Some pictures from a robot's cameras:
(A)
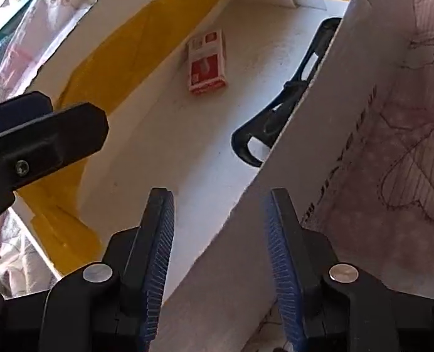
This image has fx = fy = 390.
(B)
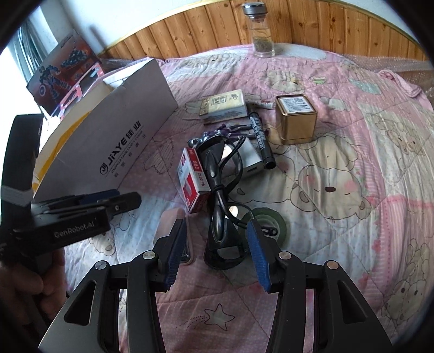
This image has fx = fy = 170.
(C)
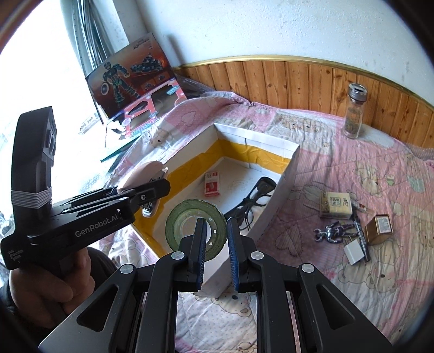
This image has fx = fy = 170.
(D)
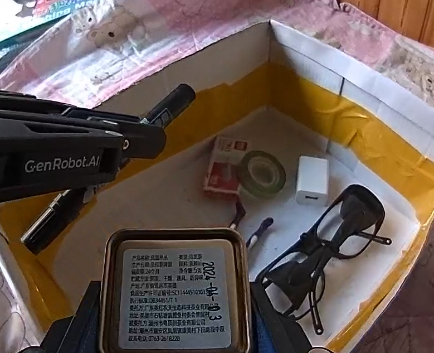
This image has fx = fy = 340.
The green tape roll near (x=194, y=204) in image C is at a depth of 12.4 centimetres.
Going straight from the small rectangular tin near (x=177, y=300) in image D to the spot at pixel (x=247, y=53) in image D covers 27.8 centimetres.
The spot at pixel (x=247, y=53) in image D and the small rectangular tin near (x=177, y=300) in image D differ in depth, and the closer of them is the small rectangular tin near (x=177, y=300) in image D.
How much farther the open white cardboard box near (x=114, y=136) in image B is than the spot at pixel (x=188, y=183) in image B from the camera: 3.6 centimetres.
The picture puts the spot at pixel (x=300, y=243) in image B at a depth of 14.1 centimetres.
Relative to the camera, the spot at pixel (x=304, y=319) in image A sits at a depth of 7.7 centimetres.
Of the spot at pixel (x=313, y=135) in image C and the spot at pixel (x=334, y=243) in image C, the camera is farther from the spot at pixel (x=313, y=135) in image C.
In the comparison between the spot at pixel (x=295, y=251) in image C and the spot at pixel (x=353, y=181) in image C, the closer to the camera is the spot at pixel (x=295, y=251) in image C.
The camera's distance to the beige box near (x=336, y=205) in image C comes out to 28.0 centimetres.
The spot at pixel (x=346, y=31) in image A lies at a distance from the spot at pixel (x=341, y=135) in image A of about 6.3 centimetres.
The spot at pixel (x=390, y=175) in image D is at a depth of 30.4 centimetres.
